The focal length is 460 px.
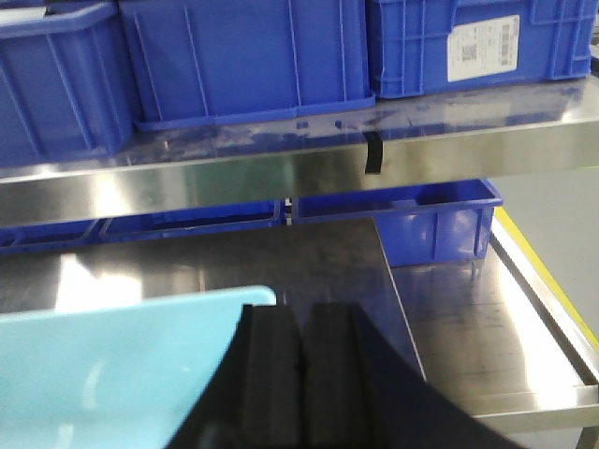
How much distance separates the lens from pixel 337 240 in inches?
21.46

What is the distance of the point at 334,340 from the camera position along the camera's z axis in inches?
3.91

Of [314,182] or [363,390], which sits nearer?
[363,390]

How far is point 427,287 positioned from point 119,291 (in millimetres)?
781

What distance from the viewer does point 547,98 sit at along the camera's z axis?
2.037 feet

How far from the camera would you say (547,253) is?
1.74 meters

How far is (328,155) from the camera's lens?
525 millimetres

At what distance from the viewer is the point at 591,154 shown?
0.53m

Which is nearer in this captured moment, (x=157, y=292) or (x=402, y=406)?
(x=402, y=406)

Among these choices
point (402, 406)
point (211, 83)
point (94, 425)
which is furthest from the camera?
point (211, 83)

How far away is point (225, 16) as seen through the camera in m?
0.63

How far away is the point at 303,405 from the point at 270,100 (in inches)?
24.76

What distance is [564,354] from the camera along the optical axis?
2.924 feet

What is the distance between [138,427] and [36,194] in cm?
31.0

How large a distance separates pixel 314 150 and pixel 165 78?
27.5 cm

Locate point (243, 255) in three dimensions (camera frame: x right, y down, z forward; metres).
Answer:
(-0.064, 0.056, 0.539)

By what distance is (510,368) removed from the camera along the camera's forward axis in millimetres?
879

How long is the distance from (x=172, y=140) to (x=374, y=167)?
27.6cm

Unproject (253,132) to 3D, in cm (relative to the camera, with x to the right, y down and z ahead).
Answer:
(-6.2, -10.2, 62.6)

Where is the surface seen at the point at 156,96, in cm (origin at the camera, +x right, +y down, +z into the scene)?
(-20.4, -16.0, 66.9)

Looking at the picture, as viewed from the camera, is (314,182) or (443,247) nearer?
(314,182)

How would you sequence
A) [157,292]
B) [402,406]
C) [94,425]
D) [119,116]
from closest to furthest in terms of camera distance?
[402,406], [94,425], [157,292], [119,116]

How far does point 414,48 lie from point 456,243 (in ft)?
1.99
